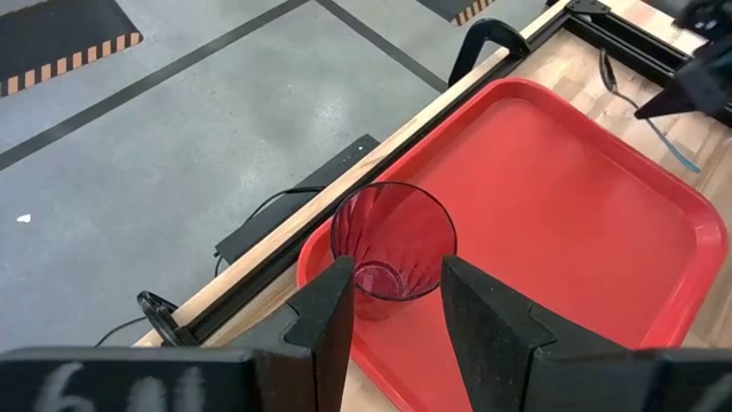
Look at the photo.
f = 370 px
Input: What's the camera depth reading for point <319, 342>?
Output: ~6.0 centimetres
Input: What's the 3D distance point <319, 342> to point <671, 366>?
Output: ~4.5 centimetres
Input: How far does point <300, 325> lie from the point of view of this shot?
Output: ~6.5 centimetres
